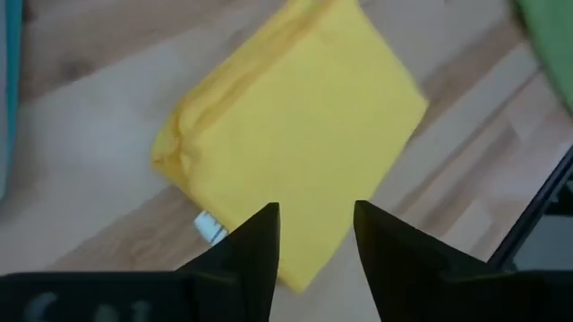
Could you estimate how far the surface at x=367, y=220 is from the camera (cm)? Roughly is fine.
From the viewpoint of this photo, the surface at x=367, y=220 is 9 cm away.

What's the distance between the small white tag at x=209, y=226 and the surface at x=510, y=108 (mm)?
The distance from the small white tag at x=209, y=226 to the surface at x=510, y=108 is 357 mm.

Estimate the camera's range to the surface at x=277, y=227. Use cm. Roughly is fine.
From the viewpoint of this photo, the surface at x=277, y=227 is 9 cm away.

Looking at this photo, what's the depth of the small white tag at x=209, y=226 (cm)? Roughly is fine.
The distance between the lens and the small white tag at x=209, y=226 is 20 cm.

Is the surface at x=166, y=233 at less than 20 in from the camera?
yes

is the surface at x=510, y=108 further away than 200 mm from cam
yes

